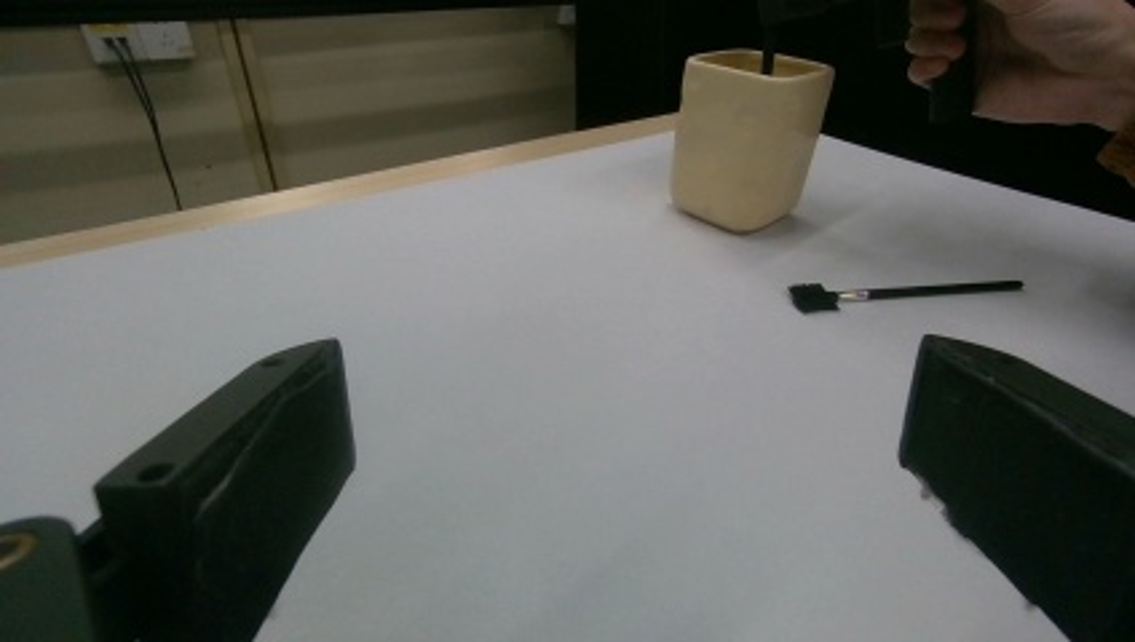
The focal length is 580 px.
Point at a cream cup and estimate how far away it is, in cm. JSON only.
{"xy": [748, 137], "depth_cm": 38.3}
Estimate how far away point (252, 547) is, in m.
0.07
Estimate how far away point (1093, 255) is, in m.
0.42
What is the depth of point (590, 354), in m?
0.30
